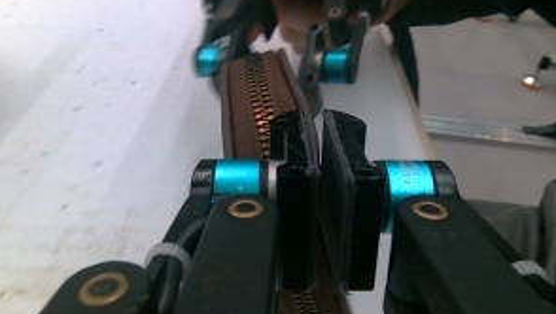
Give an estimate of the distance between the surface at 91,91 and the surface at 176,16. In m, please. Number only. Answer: 0.130
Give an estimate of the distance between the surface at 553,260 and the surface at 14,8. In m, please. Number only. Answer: 0.513
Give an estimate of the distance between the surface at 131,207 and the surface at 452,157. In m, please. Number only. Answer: 1.243
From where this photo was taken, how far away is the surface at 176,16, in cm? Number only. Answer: 37.1
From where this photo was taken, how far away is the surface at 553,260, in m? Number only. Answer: 0.328
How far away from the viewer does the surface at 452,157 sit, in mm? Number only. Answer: 1285
